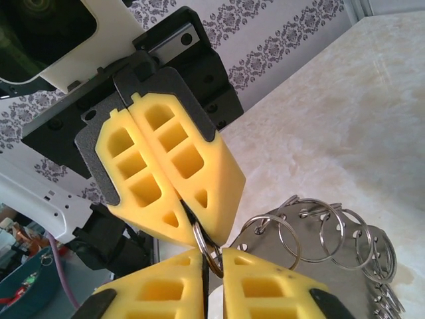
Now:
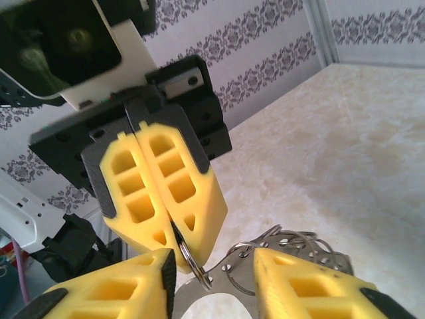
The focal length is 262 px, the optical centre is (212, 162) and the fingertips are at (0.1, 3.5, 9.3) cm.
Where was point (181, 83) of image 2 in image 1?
[174, 44]
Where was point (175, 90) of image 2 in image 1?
[169, 53]
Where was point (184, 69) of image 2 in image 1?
[175, 27]
